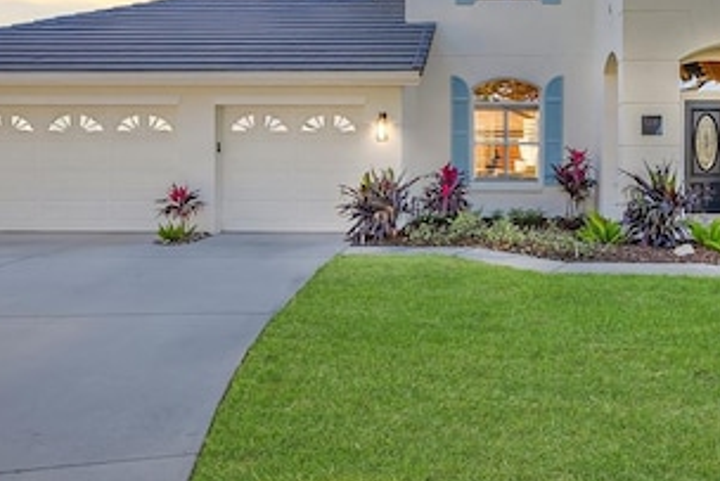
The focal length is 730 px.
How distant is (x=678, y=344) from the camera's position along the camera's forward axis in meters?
5.53

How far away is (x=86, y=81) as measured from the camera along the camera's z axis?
41.4 feet

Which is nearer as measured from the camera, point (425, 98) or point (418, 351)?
point (418, 351)

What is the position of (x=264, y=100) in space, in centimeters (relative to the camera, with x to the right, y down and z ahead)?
(-156, -240, 1267)

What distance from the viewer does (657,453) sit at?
12.2 feet

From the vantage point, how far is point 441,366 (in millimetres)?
5268

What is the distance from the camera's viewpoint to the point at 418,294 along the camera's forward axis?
23.8 ft

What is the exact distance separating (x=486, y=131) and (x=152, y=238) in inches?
232

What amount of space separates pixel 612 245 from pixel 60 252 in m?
7.67

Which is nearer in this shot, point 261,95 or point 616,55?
point 616,55

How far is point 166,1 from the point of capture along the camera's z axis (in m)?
15.6

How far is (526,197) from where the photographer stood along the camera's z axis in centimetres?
1270

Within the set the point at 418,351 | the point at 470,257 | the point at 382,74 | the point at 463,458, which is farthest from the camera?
the point at 382,74

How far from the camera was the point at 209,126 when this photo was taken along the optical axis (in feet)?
42.1

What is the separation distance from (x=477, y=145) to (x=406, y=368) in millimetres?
8370

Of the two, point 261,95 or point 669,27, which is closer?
point 669,27

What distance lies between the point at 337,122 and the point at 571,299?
21.8ft

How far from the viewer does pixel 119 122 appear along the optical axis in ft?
43.2

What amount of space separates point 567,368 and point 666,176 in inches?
226

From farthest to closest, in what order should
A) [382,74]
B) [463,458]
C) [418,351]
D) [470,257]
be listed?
[382,74], [470,257], [418,351], [463,458]

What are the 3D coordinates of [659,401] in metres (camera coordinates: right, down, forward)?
(1.86, 0.99, 4.44)

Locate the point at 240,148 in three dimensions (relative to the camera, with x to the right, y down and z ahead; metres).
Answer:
(-1.98, -1.63, 13.03)

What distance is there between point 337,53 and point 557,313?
23.8 ft
